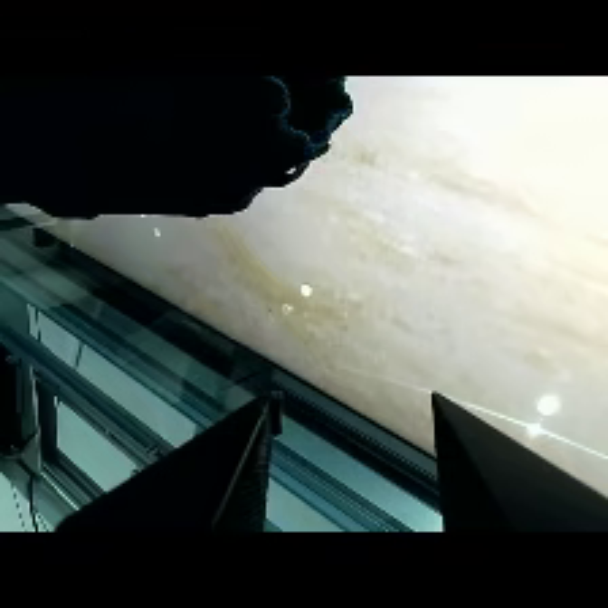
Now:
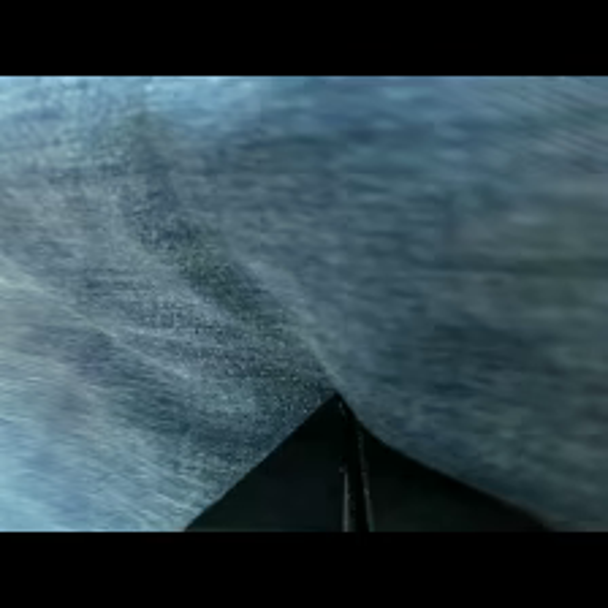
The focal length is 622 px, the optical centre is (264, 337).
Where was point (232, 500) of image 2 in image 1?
on the gripper
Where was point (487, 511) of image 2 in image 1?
on the gripper
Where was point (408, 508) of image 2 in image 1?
on the gripper
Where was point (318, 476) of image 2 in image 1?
on the gripper
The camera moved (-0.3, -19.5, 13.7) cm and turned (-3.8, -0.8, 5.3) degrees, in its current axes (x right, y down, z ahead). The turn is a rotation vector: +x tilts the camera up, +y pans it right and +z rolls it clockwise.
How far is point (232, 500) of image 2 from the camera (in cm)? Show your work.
In image 1: it moves with the camera, so can't triangulate
Depth by eye ≈ 10.5 cm
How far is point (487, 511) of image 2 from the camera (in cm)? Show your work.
In image 1: it moves with the camera, so can't triangulate
Depth by eye ≈ 10.1 cm
